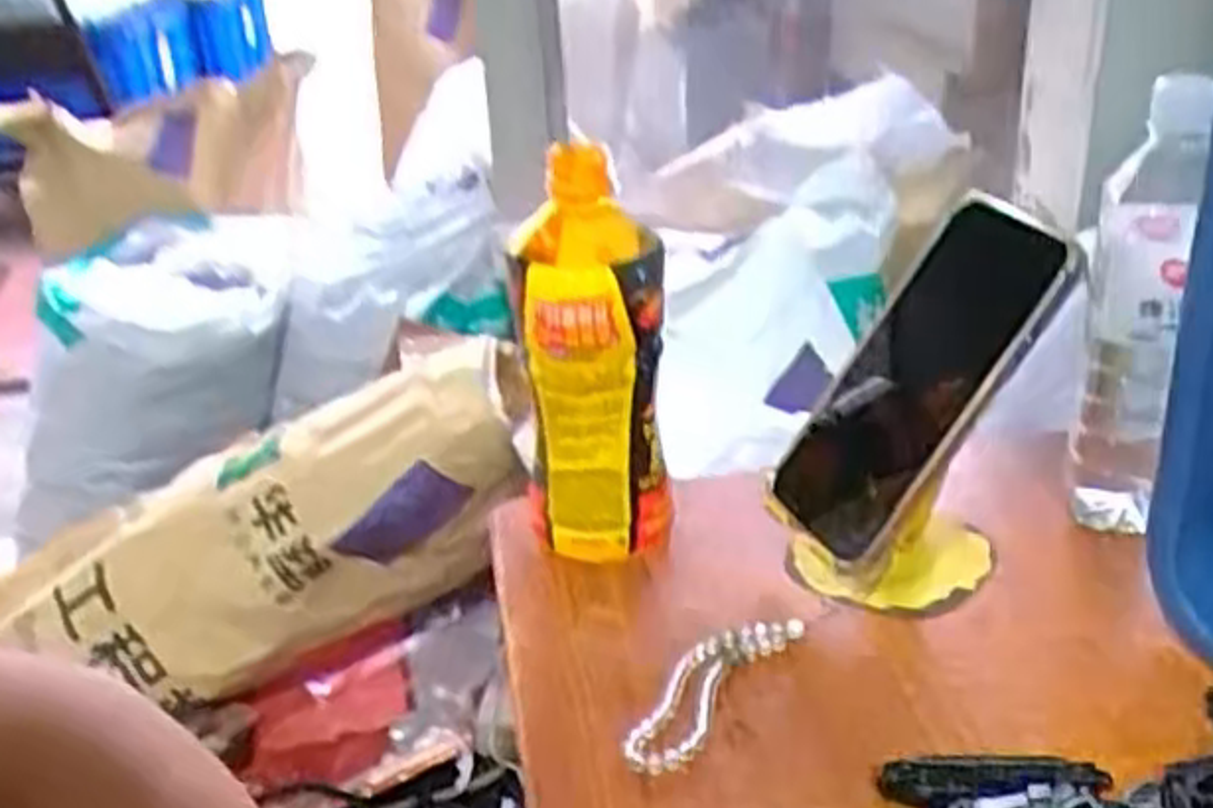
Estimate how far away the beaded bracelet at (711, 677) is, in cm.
51.8
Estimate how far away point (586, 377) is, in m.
0.55
